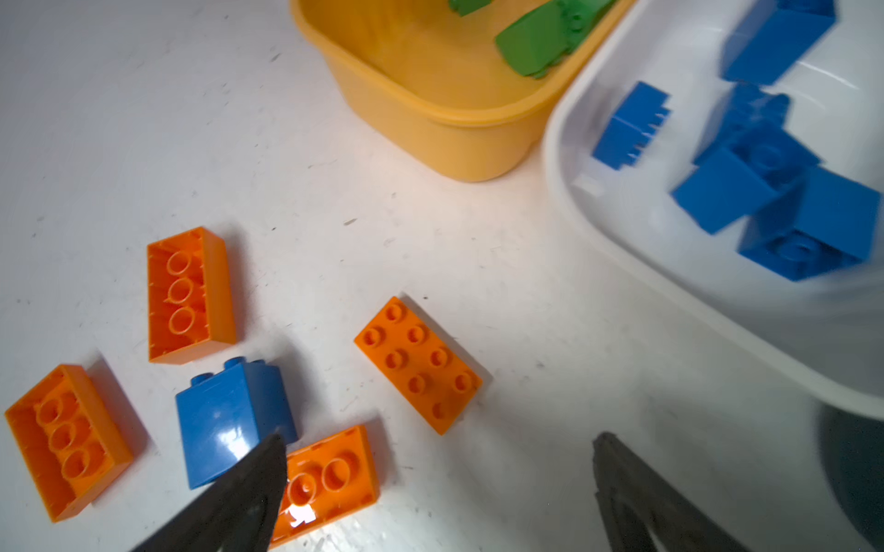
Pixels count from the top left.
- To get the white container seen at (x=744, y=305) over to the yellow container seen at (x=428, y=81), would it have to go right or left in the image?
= left
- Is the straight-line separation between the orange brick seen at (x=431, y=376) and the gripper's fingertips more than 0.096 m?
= no
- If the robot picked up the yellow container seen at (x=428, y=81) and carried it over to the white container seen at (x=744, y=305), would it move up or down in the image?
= down
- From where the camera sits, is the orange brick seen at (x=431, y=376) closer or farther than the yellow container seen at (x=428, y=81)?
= closer
